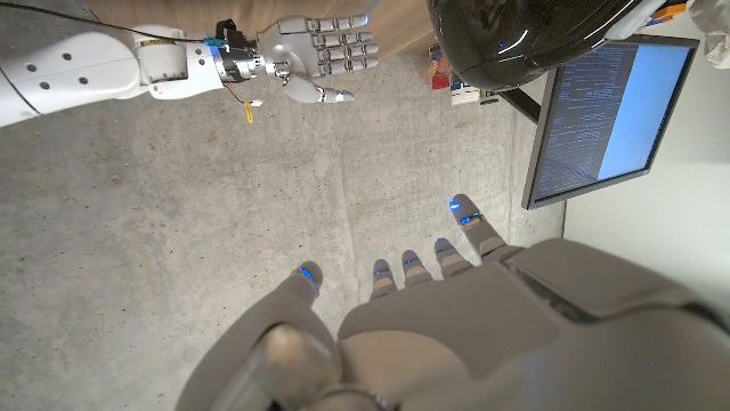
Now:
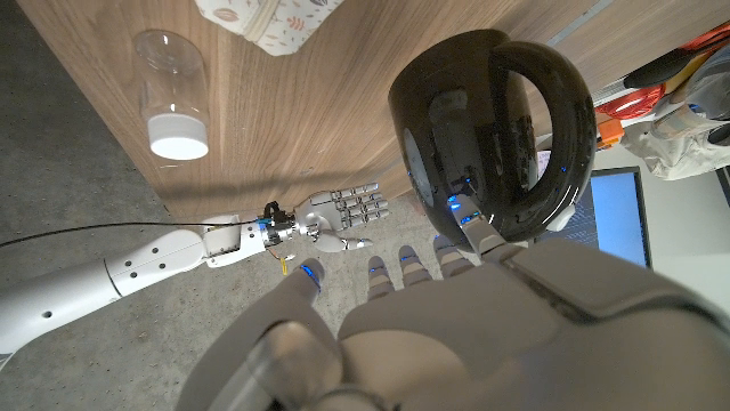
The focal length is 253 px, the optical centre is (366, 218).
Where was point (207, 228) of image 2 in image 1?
[140, 41]
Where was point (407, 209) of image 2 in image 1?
[410, 73]
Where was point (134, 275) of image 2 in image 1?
[45, 86]
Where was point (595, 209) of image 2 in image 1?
[626, 89]
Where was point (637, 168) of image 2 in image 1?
[697, 43]
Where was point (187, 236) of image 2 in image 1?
[110, 45]
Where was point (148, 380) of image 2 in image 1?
[133, 220]
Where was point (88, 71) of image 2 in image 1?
out of view
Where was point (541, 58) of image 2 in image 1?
out of view
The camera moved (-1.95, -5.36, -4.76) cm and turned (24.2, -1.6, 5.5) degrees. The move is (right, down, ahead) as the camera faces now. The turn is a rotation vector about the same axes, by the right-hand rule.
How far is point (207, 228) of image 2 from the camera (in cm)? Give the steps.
Match in image 1: (140, 41)
Lens distortion: small, but non-square pixels can throw off triangulation
Depth ≈ 46.5 cm
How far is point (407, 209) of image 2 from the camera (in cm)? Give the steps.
Match in image 1: (410, 73)
Lens distortion: small, but non-square pixels can throw off triangulation
Depth ≈ 130.6 cm
